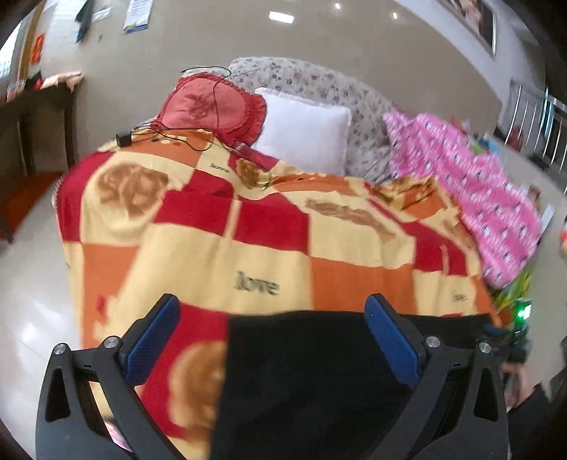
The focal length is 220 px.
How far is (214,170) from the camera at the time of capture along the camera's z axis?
1.857ft

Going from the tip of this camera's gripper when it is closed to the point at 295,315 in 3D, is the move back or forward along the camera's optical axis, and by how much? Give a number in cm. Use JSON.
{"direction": "forward", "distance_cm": 10.1}

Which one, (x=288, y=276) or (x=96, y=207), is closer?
(x=288, y=276)

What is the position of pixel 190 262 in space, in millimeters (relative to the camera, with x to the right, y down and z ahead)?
(-104, 38, 264)

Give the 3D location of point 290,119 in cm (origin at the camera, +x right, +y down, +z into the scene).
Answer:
(6.8, -41.7, 73.2)

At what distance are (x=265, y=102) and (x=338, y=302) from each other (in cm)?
74.8

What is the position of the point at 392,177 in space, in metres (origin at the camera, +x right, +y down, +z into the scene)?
(0.569, -0.258, 0.901)

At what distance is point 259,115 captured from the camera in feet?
2.370

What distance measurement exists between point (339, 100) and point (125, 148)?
86.1 cm

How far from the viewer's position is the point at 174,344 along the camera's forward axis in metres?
0.195

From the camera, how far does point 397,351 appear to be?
70mm

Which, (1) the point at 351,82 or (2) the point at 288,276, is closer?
(2) the point at 288,276

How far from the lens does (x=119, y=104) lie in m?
0.941

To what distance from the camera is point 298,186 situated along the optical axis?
615mm

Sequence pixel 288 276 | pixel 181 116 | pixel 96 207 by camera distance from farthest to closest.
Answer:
1. pixel 181 116
2. pixel 96 207
3. pixel 288 276

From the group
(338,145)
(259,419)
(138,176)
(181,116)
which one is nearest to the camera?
(259,419)

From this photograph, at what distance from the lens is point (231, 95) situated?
0.687 m

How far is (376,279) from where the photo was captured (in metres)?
0.317

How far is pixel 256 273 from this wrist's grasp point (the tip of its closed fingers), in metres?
0.152

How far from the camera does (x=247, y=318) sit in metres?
0.217

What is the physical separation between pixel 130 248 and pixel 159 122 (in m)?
0.598

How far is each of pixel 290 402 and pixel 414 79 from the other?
1626mm

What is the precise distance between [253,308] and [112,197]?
364 millimetres

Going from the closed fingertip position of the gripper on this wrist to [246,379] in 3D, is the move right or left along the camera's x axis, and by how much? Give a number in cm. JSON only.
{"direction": "left", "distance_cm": 2.5}

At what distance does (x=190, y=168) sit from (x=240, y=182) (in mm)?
159

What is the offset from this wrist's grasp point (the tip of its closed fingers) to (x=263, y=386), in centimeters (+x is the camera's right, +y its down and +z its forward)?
(-0.8, 11.9, 4.6)

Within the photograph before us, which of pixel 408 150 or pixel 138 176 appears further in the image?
pixel 408 150
